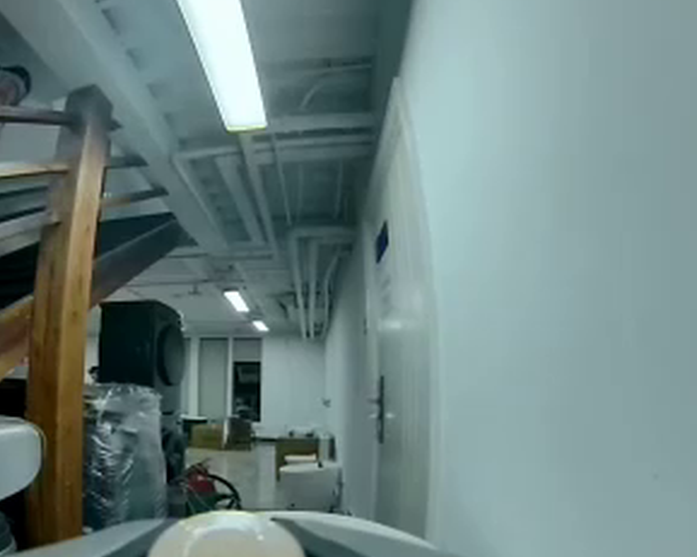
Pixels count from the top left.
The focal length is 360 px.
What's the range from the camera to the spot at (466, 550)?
65.9 cm
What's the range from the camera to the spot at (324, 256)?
304.9 cm
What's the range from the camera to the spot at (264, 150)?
179.5 cm
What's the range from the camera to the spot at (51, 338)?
88.2 cm
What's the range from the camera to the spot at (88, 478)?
109.7 cm
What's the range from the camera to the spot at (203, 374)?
385.8 cm
